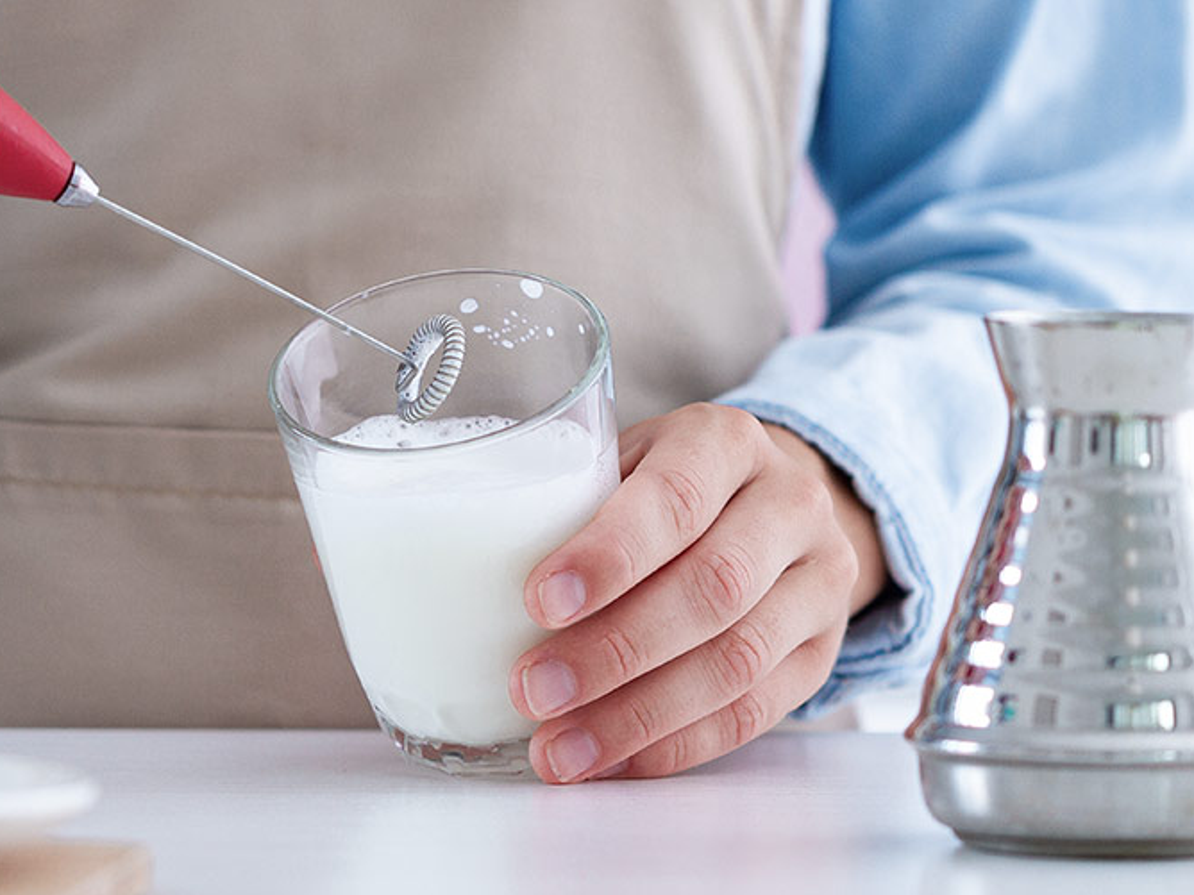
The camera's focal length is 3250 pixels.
What is the length of the clear drinking glass at (451,493) at its widest or tallest, whichever is longer, in cm? A rough figure will do.
Answer:
Roughly 12 centimeters.
gripper aperture needed for the clear drinking glass at (451,493), in cm? A rough figure will do.
Answer:
Around 7 centimeters across.
Depth reading at the metal frother shaft at (410,358), in cm? A rough figure will do.
Answer:
Looks like 80 centimeters.
